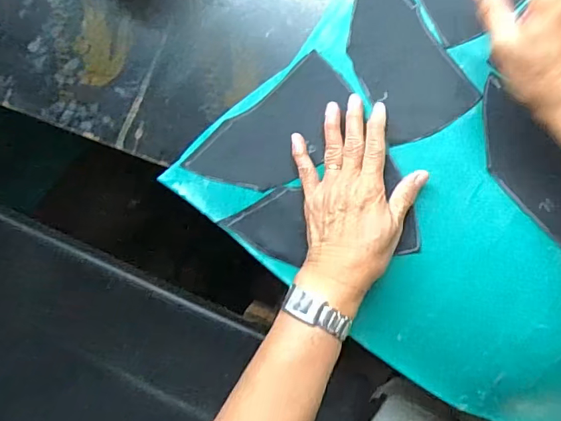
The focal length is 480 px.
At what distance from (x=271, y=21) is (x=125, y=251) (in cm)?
103.4

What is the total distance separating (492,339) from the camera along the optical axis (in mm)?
442

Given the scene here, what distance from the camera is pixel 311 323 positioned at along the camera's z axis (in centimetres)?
38.3

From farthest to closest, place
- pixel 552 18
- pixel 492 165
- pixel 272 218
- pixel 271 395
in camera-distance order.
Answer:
1. pixel 272 218
2. pixel 492 165
3. pixel 271 395
4. pixel 552 18

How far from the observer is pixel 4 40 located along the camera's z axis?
0.503 meters

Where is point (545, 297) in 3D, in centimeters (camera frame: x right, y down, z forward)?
(24.3, 8.0, 41.5)

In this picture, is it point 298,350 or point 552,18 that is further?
point 298,350

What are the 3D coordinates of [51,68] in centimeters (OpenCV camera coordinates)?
(-22.2, -14.4, 50.1)

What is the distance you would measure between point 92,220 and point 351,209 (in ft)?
3.336

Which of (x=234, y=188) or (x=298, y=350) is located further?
(x=234, y=188)

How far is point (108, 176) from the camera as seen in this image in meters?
1.287

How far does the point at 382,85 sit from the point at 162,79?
217 mm

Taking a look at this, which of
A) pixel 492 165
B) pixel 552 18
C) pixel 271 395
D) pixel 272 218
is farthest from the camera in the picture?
pixel 272 218

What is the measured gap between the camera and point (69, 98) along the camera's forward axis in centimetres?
50.4

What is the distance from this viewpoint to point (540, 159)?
1.313 ft

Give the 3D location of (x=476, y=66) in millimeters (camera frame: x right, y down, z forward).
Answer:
(186, -136, 412)

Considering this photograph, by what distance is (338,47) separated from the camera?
1.435 feet

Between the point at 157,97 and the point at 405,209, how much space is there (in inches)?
10.50

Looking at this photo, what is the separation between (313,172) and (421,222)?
11.1 centimetres

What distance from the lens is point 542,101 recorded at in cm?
30.5

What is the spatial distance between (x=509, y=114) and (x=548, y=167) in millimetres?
59

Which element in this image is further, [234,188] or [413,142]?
[234,188]

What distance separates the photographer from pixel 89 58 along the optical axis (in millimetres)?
496
